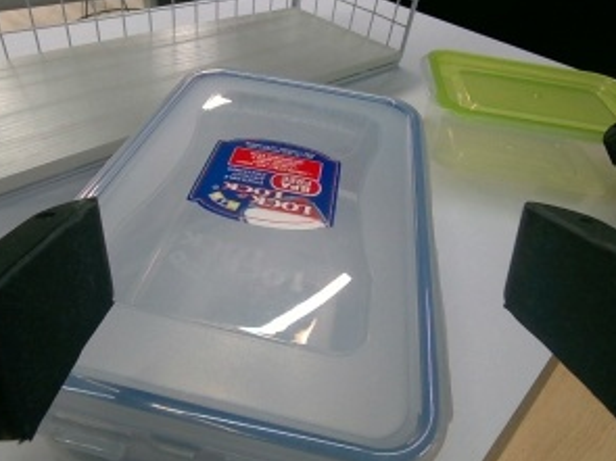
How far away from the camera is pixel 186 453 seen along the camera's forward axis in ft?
0.348

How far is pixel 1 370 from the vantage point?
0.060 meters

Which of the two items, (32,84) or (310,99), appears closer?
(310,99)

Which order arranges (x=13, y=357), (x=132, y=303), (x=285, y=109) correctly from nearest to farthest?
(x=13, y=357)
(x=132, y=303)
(x=285, y=109)

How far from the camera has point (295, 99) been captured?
0.749 ft

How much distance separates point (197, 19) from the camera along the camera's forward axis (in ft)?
1.512

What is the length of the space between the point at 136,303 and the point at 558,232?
10.5 cm

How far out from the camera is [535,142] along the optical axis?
1.259 feet

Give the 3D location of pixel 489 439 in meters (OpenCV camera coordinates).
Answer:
(0.072, 0.083, 0.184)

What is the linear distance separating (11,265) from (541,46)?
754mm

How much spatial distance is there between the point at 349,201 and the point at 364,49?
1.044 ft

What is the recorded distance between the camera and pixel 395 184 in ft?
0.619

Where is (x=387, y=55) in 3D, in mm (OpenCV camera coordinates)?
(75, -169, 441)

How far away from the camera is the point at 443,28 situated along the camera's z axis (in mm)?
582

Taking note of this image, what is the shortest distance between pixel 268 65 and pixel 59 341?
34.7 centimetres

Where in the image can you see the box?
(274,263)

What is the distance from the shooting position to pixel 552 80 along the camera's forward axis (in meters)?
0.369

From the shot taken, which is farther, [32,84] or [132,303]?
[32,84]
